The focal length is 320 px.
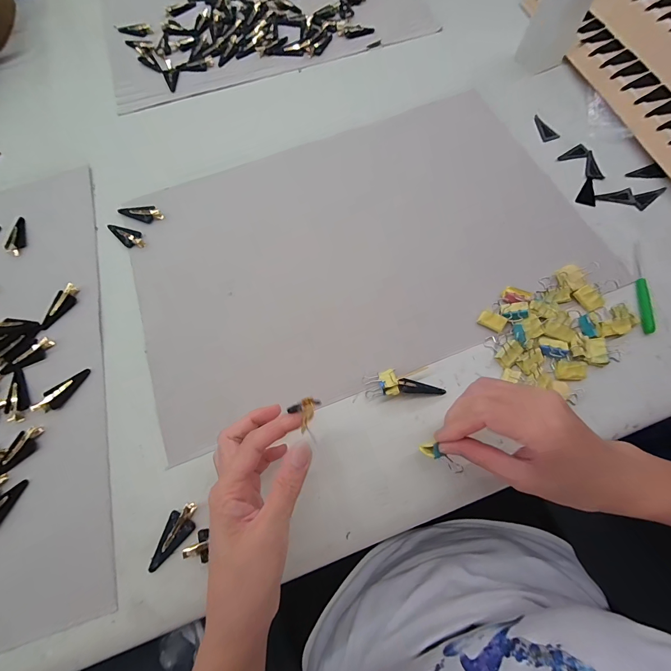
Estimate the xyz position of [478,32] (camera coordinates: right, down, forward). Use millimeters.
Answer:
(238, -504, 533)

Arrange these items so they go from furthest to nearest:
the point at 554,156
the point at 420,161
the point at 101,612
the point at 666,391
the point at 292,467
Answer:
1. the point at 420,161
2. the point at 554,156
3. the point at 666,391
4. the point at 101,612
5. the point at 292,467

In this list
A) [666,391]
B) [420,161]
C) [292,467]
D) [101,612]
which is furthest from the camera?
[420,161]

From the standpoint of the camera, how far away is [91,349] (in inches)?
14.61

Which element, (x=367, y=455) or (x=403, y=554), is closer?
(x=367, y=455)

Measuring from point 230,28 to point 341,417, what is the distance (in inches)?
26.49

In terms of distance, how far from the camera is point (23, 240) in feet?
1.413

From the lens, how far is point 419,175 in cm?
52.8

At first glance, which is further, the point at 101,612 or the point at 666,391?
the point at 666,391

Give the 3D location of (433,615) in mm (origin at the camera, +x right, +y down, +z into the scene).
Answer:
(95, 273, 312)

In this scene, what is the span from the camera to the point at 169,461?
0.326m

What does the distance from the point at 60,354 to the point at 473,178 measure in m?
0.614

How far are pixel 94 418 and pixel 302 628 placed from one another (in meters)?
0.380

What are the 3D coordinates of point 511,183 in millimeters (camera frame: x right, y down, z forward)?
(258, -222, 467)

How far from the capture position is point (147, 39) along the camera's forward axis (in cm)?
55.1

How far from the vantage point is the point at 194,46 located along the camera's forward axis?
542 mm

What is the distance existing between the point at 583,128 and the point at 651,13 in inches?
9.21

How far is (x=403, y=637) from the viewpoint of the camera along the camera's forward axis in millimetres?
309

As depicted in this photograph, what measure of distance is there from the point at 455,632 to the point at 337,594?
0.574 ft

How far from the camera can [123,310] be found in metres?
0.387

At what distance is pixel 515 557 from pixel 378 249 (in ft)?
1.463

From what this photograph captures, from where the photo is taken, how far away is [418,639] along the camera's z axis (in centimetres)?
29.9

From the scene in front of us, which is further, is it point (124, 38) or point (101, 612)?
point (124, 38)
